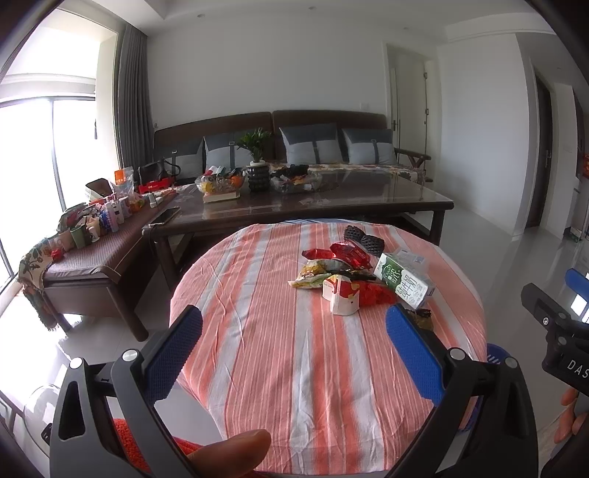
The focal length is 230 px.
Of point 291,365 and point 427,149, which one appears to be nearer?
point 291,365

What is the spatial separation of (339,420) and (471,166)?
295.8cm

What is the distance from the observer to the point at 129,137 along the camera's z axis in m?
1.581

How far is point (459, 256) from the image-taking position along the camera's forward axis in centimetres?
132.0

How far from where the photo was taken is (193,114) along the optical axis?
190.9cm

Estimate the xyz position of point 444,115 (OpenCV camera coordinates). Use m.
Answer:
(1.992, -1.740, 2.131)

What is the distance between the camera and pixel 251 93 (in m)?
1.926

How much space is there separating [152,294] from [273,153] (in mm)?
1710

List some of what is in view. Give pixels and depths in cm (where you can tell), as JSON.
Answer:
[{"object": "small red-and-white carton", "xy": [340, 296], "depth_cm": 34.8}, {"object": "bench", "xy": [92, 253]}, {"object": "orange-and-white striped cloth", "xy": [279, 353], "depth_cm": 30.4}, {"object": "yellow-green wrapper", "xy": [309, 281], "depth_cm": 41.2}, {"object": "green-and-white milk carton", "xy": [404, 279], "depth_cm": 35.8}]

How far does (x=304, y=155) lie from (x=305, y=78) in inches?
36.73

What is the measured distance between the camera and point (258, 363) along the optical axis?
288 mm

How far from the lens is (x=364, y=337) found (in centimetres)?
31.9

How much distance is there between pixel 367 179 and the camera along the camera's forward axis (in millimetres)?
1160

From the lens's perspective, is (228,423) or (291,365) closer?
(228,423)

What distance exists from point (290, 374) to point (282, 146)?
214.7cm

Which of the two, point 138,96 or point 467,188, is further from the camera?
point 467,188

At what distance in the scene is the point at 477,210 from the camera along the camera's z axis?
2.016 metres

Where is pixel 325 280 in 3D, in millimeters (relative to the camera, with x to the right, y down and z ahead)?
(53, 59, 384)
